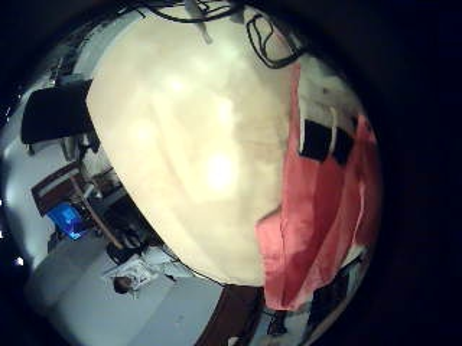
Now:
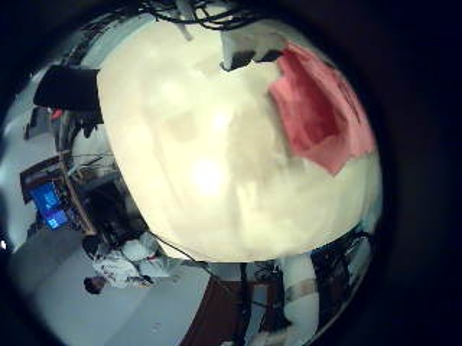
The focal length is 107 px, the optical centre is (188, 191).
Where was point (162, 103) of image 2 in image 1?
[195, 179]
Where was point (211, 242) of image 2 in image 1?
[237, 277]
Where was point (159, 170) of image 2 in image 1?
[194, 236]
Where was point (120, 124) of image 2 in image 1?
[138, 182]
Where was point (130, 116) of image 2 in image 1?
[150, 178]
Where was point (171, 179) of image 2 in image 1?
[206, 244]
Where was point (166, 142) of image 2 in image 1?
[203, 220]
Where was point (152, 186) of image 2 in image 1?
[186, 242]
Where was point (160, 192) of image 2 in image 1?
[195, 247]
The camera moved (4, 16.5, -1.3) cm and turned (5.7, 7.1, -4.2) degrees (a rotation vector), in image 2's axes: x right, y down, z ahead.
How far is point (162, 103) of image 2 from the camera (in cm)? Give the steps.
In image 1: (195, 179)
Lens distortion: too large to triangulate
Estimated depth ≈ 16.3 cm
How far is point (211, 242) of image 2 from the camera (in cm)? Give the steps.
In image 1: (237, 277)
Lens distortion: too large to triangulate
Estimated depth ≈ 25.3 cm
